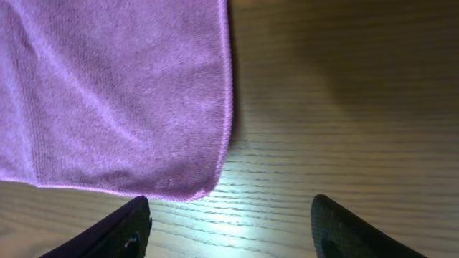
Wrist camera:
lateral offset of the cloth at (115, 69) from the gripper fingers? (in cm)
left: 7.7 cm

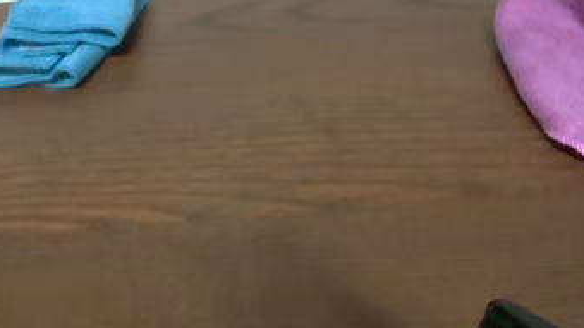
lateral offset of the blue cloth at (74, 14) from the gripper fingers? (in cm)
left: 12.2 cm

